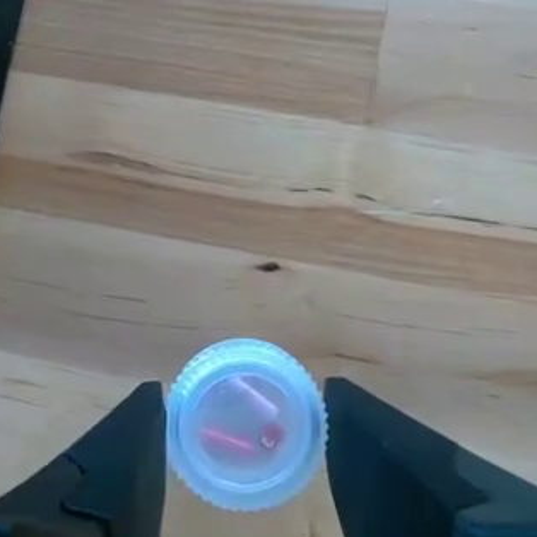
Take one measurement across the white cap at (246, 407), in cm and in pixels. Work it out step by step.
True size ≈ 3.2 cm
Opposite edges: (246, 339), (246, 510)
Apparent size = 510 − 339 = 171 px
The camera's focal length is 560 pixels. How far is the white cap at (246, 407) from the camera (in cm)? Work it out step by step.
Distance from the camera = focal length × true size ÷ apparent size = 560 × 3.2 ÷ 171 = 10.5 cm
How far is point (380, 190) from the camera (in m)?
0.17
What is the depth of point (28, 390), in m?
0.17
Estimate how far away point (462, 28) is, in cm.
16.8
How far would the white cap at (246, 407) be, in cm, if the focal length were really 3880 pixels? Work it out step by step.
Distance from the camera = focal length × true size ÷ apparent size = 3880 × 3.2 ÷ 171 = 72.6 cm
